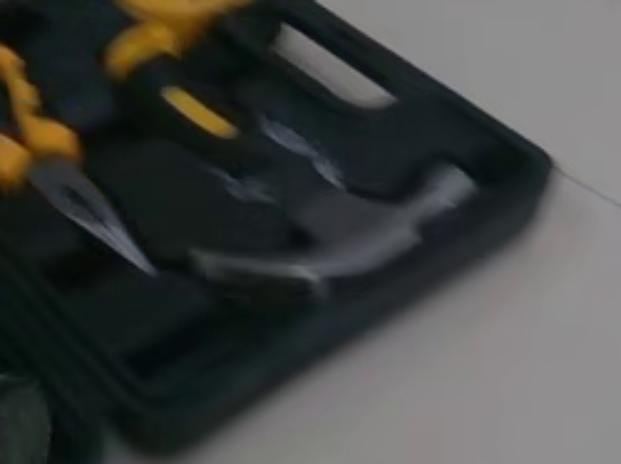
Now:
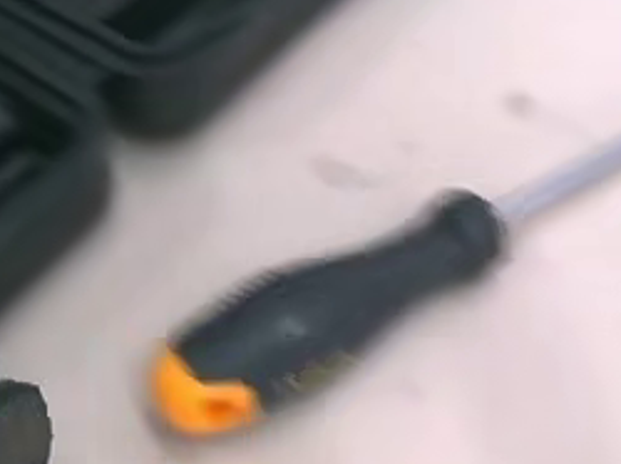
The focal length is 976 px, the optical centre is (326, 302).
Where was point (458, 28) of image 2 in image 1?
[424, 403]
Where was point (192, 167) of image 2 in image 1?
out of view
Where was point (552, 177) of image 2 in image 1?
out of view
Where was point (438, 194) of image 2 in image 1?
out of view
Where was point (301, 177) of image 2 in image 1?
out of view
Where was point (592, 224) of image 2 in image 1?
out of view
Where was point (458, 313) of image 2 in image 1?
out of view
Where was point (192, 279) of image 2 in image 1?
out of view
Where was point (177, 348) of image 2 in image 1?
out of view
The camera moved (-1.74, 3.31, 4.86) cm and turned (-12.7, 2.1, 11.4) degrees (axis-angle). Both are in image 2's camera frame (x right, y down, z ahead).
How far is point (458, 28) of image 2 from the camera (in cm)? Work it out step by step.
Match in image 1: (424, 403)
Lens distortion: small
Without the rotation = (424, 403) rotated by (12.7, -2.1, -11.4) degrees = (385, 169)
Parallax in y = 169 - 28 = 141 px
Pixels from centre = 169 - 302 = -133 px
Depth = (focal length * move down - pixels from centre * move ahead) / parallax = (976 * 3.31 - (-133) * 4.86) / 141 = (3230.56 - (-646.38)) / 141 = 3876.94 / 141 = 27.5 cm
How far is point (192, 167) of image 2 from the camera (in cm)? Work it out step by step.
Match in image 1: out of view, so can't triangulate
Estimated depth ~ 24.5 cm
